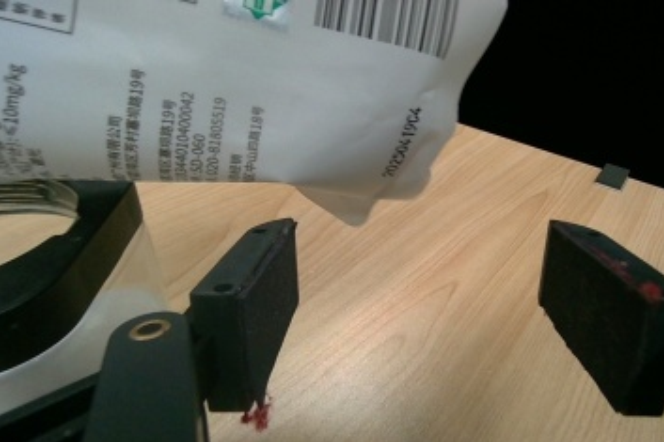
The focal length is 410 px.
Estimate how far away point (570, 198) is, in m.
0.313
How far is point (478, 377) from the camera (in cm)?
17.2
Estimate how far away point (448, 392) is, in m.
0.165
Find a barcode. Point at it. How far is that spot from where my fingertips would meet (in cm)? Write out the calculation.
Where the fingertips would meet: at (415, 253), depth ≈ 11.4 cm
Barcode: at (411, 23), depth ≈ 8.4 cm
Forward = object depth - fingertip depth = 8.4 - 11.4 = -3.0 cm
Right of the fingertips ≈ -0.3 cm
Down from the fingertips ≈ -4.9 cm
Total distance = sqrt(forward^2 + right^2 + down^2) = sqrt((-3.0)^2 + (-0.3)^2 + (-4.9)^2) = 5.8 cm
